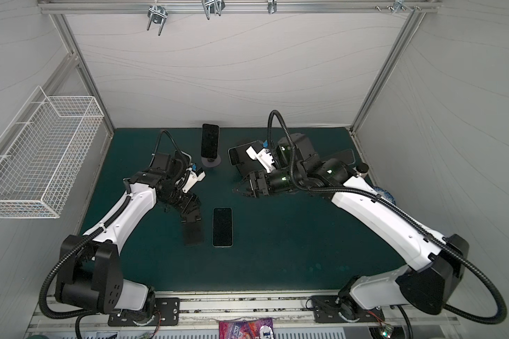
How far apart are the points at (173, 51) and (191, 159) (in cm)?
42.2
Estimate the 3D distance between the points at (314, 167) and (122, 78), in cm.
83.5
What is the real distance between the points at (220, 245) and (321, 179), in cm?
48.8
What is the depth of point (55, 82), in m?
0.82
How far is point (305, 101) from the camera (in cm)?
117.7
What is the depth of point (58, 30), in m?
0.87
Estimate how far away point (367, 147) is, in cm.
122.6
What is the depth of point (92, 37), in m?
0.92
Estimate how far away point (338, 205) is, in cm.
51.8
